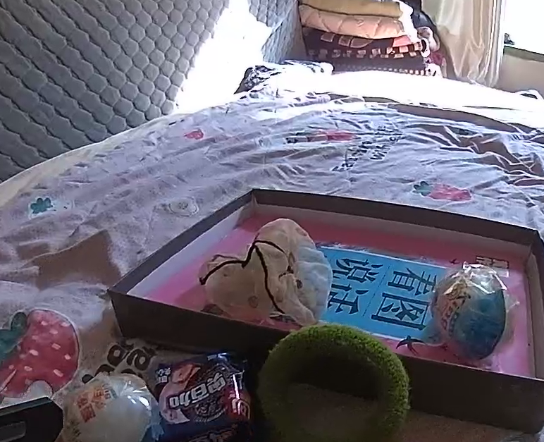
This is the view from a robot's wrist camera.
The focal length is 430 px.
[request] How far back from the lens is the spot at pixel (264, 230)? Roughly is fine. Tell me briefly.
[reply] The spot at pixel (264, 230) sits 12 inches from the camera.
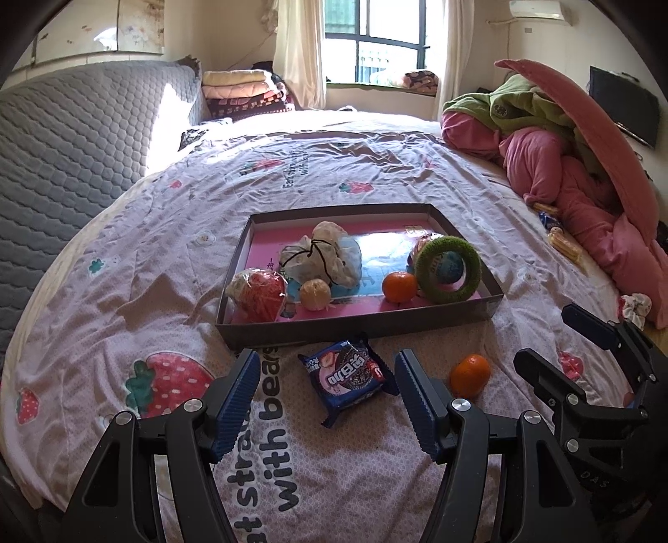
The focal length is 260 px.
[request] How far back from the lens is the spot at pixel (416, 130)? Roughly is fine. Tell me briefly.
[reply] The spot at pixel (416, 130) sits 37 inches from the camera.
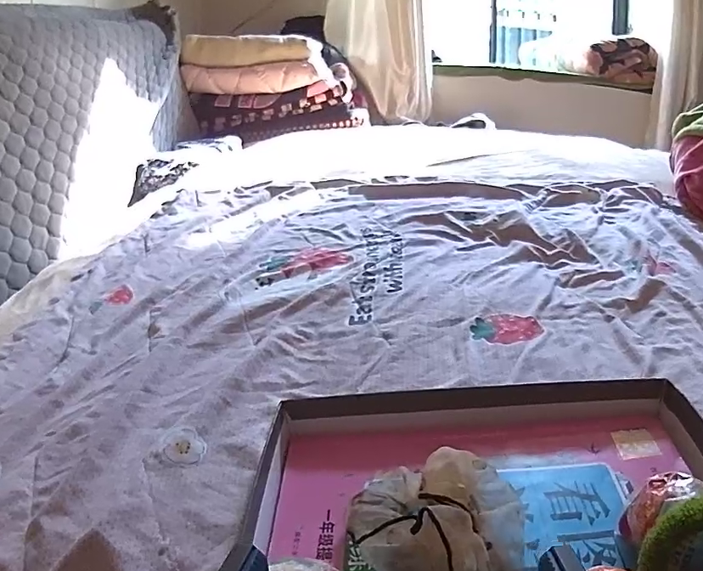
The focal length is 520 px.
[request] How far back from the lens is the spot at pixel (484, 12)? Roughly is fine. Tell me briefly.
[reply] The spot at pixel (484, 12) sits 121 inches from the camera.
